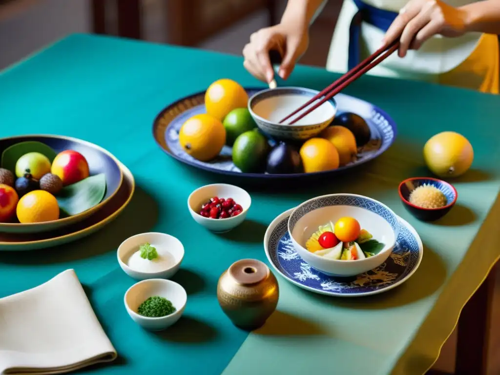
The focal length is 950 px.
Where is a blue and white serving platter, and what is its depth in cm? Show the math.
Location: (225, 161)
Edges: (155, 135), (395, 133)
Size in pixels = sqrt((395 - 155)^2 + (135 - 133)^2) = 240 px
Physical size ≈ 40.2 cm
Depth = focal length * physical size / size in pixels = 950 * 40.2 / 240 = 159.1 cm
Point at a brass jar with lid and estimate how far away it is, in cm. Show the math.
Location: (248, 293)
Edges: (246, 259), (250, 330)
Size in pixels = sqrt((250 - 246)^2 + (330 - 259)^2) = 71 px
Physical size ≈ 8.8 cm
Depth = focal length * physical size / size in pixels = 950 * 8.8 / 71 = 117.7 cm
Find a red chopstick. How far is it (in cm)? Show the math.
Location: (344, 80)
Edges: (278, 122), (398, 42)
Size in pixels = sqrt((398 - 278)^2 + (122 - 42)^2) = 144 px
Physical size ≈ 23.1 cm
Depth = focal length * physical size / size in pixels = 950 * 23.1 / 144 = 152.4 cm
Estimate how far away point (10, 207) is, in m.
1.338
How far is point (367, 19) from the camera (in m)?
1.937
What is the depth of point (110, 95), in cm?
175.8
